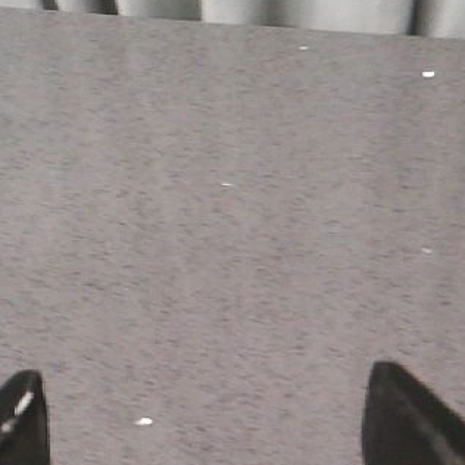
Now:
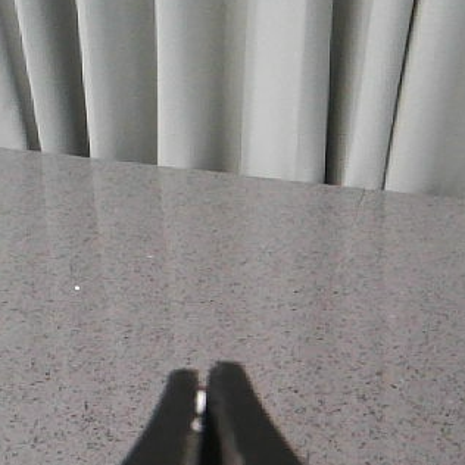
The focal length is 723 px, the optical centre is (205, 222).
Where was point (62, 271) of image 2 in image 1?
[130, 216]
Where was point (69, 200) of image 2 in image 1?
[113, 96]
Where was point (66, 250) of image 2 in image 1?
[128, 181]
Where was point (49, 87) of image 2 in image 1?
out of view
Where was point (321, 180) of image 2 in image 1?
[408, 30]
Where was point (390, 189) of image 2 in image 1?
out of view
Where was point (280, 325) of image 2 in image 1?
[399, 284]
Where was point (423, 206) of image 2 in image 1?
out of view
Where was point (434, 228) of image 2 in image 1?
out of view
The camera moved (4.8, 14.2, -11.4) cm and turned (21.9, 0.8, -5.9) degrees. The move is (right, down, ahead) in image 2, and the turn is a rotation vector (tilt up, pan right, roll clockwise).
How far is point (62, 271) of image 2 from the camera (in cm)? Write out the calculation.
Match in image 1: (130, 216)
Lens distortion: small
Corrected for the turn = (130, 216) rotated by (-21.9, -0.8, 5.9) degrees = (100, 496)
Disparity in y = 496 - 271 = 225 px
Pixels from centre = 496 - 222 = 274 px
Depth = (focal length * move down - pixels from centre * move ahead) / disparity = (723 * 14.2 - 274 * (-11.4)) / 225 = (10266.6 - (-3123.6)) / 225 = 13390.2 / 225 = 59.5 cm
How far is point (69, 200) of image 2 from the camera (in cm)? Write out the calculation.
Match in image 1: (113, 96)
Lens distortion: small
Corrected for the turn = (113, 96) rotated by (-21.9, -0.8, 5.9) degrees = (101, 366)
Disparity in y = 366 - 200 = 166 px
Pixels from centre = 366 - 222 = 144 px
Depth = (focal length * move down - pixels from centre * move ahead) / disparity = (723 * 14.2 - 144 * (-11.4)) / 166 = (10266.6 - (-1641.6)) / 166 = 11908.2 / 166 = 71.7 cm
